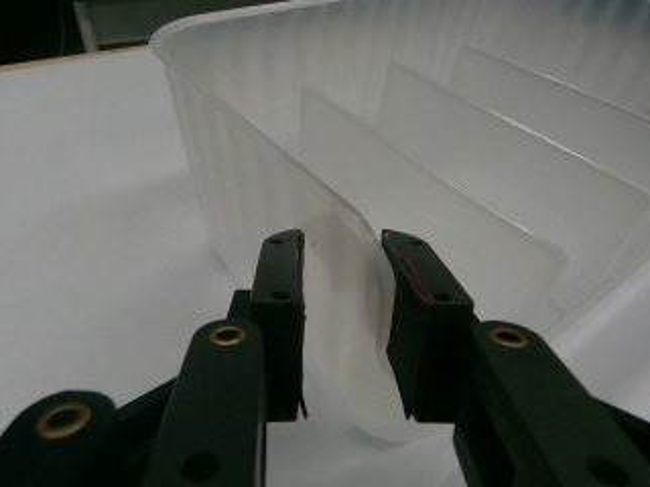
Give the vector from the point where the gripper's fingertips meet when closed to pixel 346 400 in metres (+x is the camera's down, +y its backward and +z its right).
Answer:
(0.042, -0.026, 0.004)

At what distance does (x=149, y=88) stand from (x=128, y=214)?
14.3cm

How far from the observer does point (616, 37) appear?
0.224m

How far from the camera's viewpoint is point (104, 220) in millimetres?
209

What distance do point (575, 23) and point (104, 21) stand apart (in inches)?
60.95

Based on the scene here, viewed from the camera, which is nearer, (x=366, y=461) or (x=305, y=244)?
(x=305, y=244)

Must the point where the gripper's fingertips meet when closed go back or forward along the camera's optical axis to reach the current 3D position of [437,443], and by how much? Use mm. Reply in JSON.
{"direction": "forward", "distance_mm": 30}

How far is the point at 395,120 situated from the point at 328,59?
4.6 centimetres

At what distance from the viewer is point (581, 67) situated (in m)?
0.236

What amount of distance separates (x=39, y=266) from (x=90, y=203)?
4.5 centimetres

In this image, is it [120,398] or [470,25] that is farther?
[470,25]

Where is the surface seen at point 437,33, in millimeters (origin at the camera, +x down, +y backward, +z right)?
(-109, -232, 58)

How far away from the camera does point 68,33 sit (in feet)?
4.529

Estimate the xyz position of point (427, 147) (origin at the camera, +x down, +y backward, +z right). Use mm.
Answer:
(-45, -210, 48)

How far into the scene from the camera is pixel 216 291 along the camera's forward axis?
18.5cm

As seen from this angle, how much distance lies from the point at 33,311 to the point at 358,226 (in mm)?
155

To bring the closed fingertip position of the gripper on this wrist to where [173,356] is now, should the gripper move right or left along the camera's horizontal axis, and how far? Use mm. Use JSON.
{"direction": "left", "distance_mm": 59}

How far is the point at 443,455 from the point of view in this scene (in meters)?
0.142

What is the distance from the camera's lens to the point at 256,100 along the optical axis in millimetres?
185

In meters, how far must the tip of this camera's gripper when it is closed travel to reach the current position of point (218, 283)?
0.090

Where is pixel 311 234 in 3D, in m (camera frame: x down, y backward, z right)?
(-0.002, -0.092, -0.003)

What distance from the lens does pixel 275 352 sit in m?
0.075

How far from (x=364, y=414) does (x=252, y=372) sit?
0.084 m

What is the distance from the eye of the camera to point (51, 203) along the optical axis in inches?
8.44

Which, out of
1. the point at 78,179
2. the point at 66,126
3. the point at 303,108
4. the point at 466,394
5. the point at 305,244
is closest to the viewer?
the point at 466,394

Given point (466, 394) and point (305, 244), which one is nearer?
point (466, 394)

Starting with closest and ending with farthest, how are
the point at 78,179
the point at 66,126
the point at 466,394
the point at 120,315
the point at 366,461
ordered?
the point at 466,394 < the point at 366,461 < the point at 120,315 < the point at 78,179 < the point at 66,126
